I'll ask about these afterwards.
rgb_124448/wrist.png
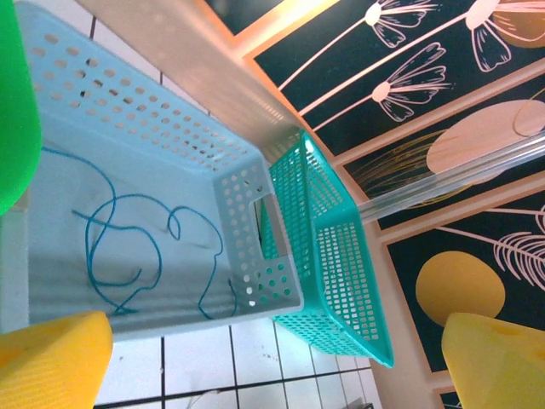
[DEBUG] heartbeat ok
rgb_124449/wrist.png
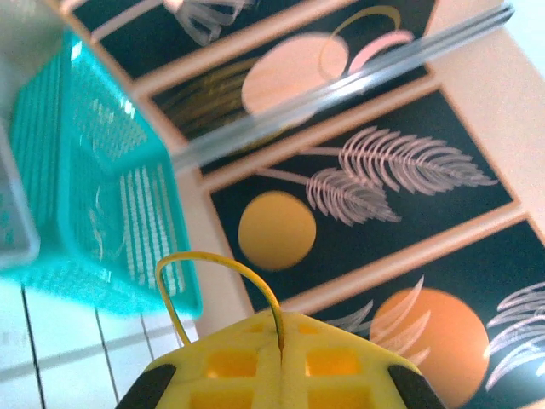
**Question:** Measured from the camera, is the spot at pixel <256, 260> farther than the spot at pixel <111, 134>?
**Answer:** yes

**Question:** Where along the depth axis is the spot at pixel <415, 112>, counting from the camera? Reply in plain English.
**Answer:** The spot at pixel <415, 112> sits about 79.1 centimeters away.

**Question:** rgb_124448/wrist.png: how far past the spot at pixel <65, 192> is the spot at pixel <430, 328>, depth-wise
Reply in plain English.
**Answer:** by 50.3 centimeters

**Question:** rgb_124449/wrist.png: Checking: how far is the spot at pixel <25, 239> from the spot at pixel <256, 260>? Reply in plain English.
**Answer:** Around 55.3 centimeters.

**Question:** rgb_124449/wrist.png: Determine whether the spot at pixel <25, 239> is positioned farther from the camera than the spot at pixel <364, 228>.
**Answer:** no

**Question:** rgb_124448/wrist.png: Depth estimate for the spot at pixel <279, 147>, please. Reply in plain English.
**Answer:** It's about 65.5 centimeters away.

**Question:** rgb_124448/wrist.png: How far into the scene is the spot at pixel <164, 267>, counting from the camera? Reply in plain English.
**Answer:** 33.0 centimeters, roughly.

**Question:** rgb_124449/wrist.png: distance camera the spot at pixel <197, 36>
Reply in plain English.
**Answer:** Estimated at 54.0 centimeters.

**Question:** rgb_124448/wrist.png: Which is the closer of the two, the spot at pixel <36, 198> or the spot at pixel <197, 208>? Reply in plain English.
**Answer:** That would be the spot at pixel <36, 198>.

